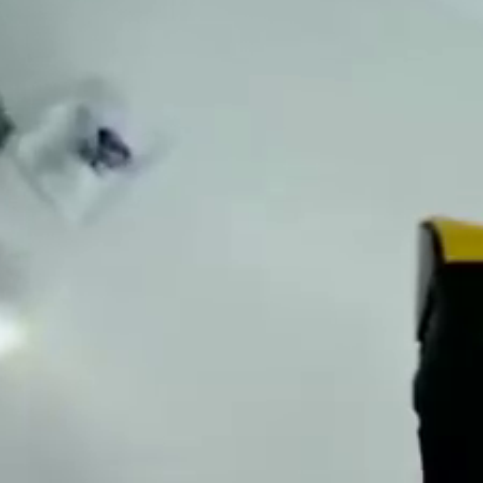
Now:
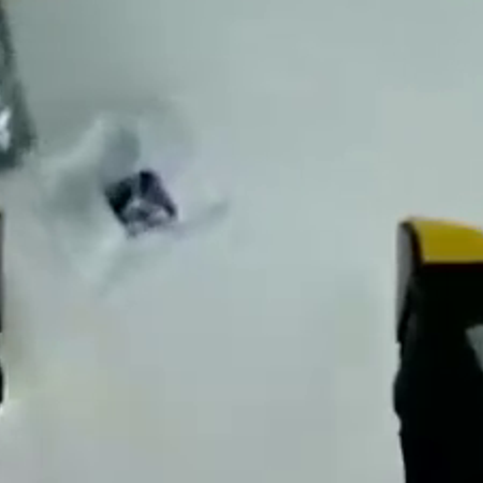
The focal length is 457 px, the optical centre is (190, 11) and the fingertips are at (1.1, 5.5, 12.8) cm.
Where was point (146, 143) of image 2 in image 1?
[98, 113]
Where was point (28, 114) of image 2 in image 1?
[4, 110]
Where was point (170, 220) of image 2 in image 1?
[126, 161]
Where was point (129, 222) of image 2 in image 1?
[95, 164]
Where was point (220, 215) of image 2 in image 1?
[163, 155]
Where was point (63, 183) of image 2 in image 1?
[39, 152]
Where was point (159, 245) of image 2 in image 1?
[120, 183]
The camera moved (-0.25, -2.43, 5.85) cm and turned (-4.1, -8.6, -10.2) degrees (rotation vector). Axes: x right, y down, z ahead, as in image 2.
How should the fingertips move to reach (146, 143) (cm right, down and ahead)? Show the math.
Match in image 1: (98, 113)
Lens distortion: small
Without the rotation = (98, 113) rotated by (4.1, 8.6, 10.2) degrees = (155, 66)
Shift in y = 66 - 143 = -77 px
Pixels from centre = 66 - 11 = 55 px
Depth = (focal length · move down - pixels from centre · move ahead) / shift = (457 · (-2.43) - 55 · 5.85) / (-77) = (-1110.51 - 321.75) / (-77) = -1432.26 / (-77) = 18.6 cm
Right of the camera ≈ -1.9 cm
Down from the camera ≈ 5.5 cm
From the fingertips = (right, down, depth) - fingertips = (-1.9, 5.5, 18.6) - (1.1, 5.5, 12.8) = (-3.0, 0.0, 5.8) cm
Between the fingers? no
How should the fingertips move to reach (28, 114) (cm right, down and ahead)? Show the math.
Match in image 1: (4, 110)
Lens distortion: noticeable, but triangulation still works here
Without the rotation = (4, 110) rotated by (4.1, 8.6, 10.2) degrees = (70, 46)
Shift in y = 46 - 114 = -68 px
Pixels from centre = 46 - 11 = 35 px
Depth = (focal length · move down - pixels from centre · move ahead) / shift = (457 · (-2.43) - 35 · 5.85) / (-68) = (-1110.51 - 204.75) / (-68) = -1315.26 / (-68) = 19.3 cm
Right of the camera ≈ -7.3 cm
Down from the camera ≈ 4.7 cm
From the fingertips = (right, down, depth) - fingertips = (-7.3, 4.7, 19.3) - (1.1, 5.5, 12.8) = (-8.4, -0.8, 6.5) cm
Between the fingers? no
